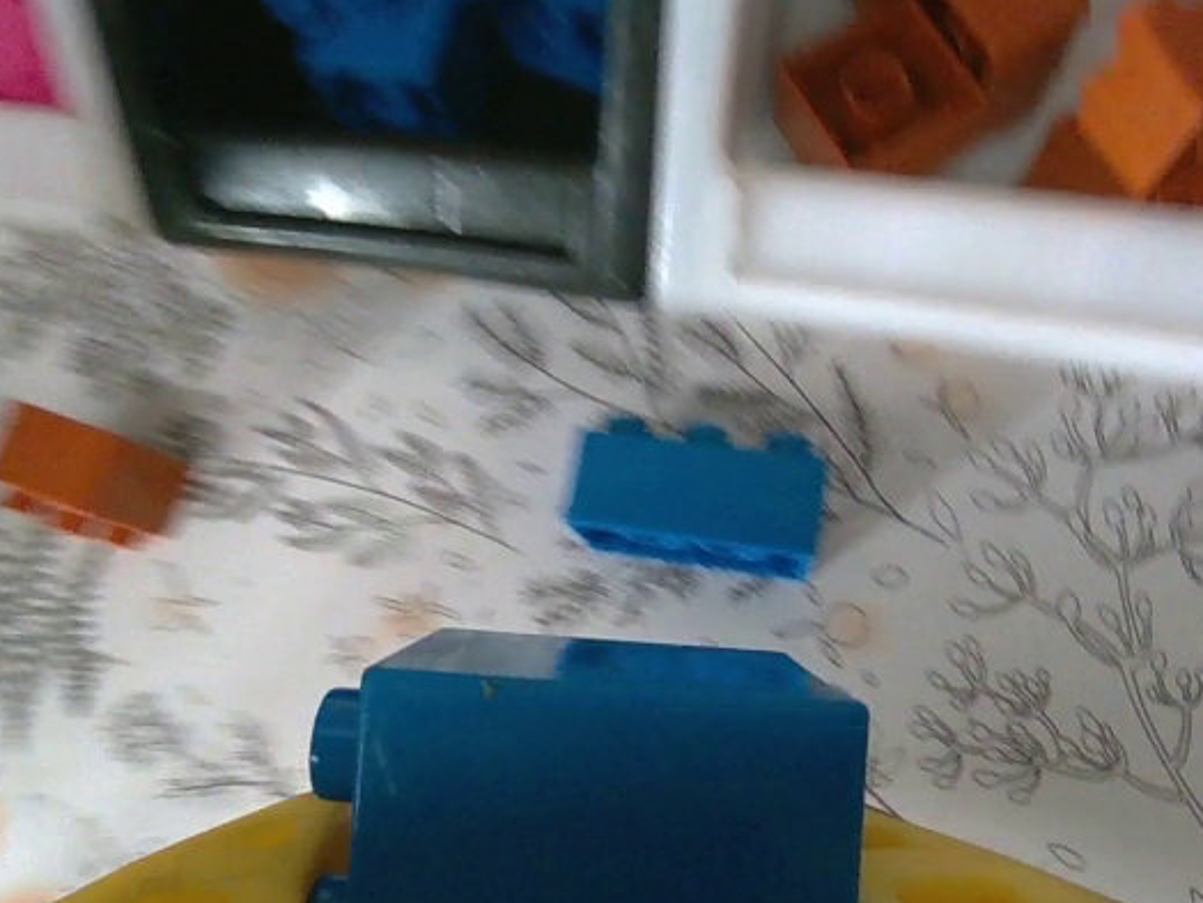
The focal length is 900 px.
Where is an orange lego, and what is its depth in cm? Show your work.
Location: (97, 483)
Edges: (66, 531), (104, 433)
Apparent span = √((104 - 66)² + (531 - 433)²) = 105 px
True span ≈ 2.4 cm
Depth = focal length · true span / apparent span = 900 · 2.4 / 105 = 20.6 cm
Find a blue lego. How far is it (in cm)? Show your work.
Location: (607, 839)
Edges: (352, 842), (859, 853)
Apparent span = √((859 - 352)² + (853 - 842)²) = 507 px
True span ≈ 3.9 cm
Depth = focal length · true span / apparent span = 900 · 3.9 / 507 = 6.9 cm
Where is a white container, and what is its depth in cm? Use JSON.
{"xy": [969, 258], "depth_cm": 15.9}
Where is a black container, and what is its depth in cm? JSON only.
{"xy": [536, 201], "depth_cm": 17.9}
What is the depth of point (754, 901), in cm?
6.9
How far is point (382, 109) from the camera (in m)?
0.216
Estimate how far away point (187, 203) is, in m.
0.201
